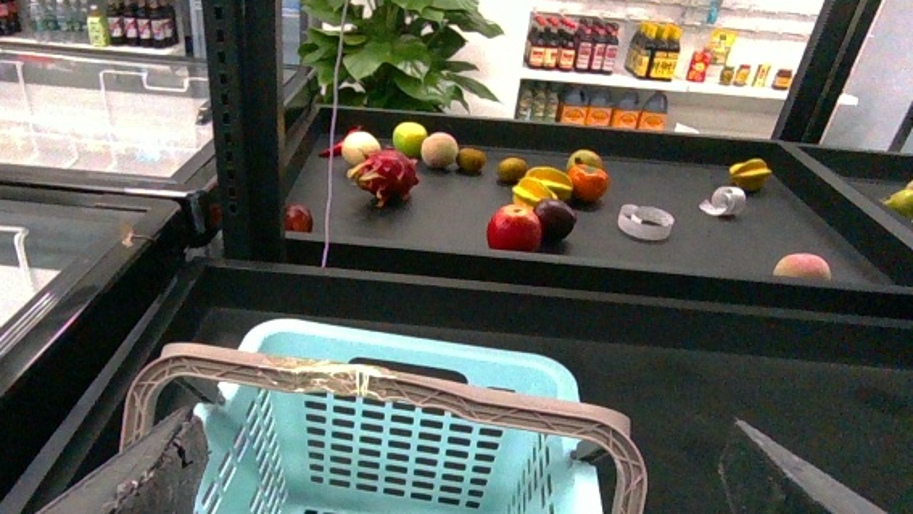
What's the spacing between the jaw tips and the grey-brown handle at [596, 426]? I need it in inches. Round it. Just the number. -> 10
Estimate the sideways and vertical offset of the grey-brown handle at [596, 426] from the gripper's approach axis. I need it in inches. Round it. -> 4 right; 6 down
